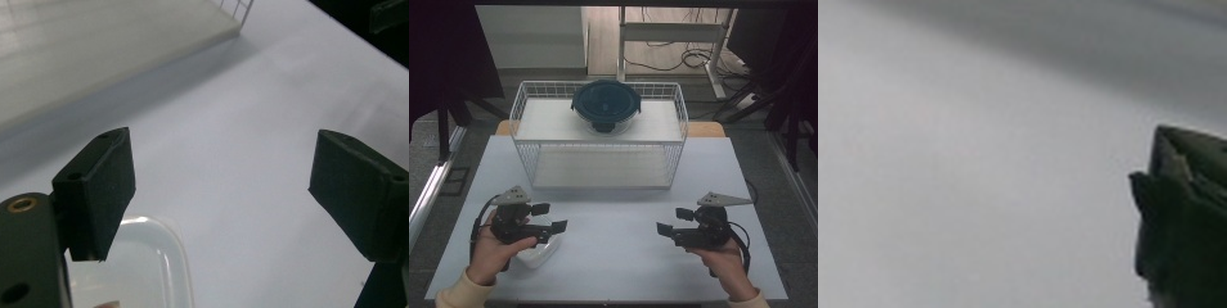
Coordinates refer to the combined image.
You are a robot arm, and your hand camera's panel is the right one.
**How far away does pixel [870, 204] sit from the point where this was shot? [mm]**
249 millimetres

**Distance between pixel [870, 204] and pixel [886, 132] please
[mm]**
33 millimetres

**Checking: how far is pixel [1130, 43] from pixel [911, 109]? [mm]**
86 millimetres

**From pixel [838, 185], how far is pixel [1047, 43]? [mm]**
99 millimetres

